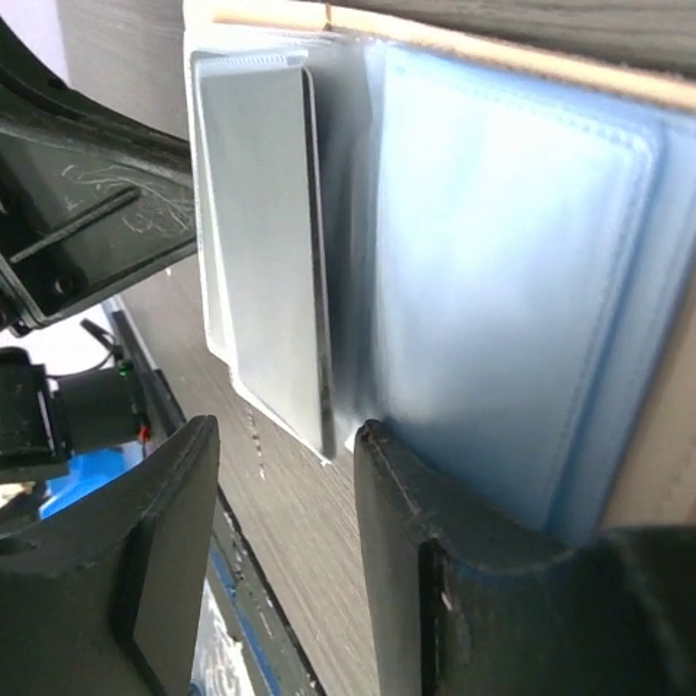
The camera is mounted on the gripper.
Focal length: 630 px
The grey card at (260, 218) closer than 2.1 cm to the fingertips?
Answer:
Nope
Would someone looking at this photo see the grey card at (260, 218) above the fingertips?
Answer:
Yep
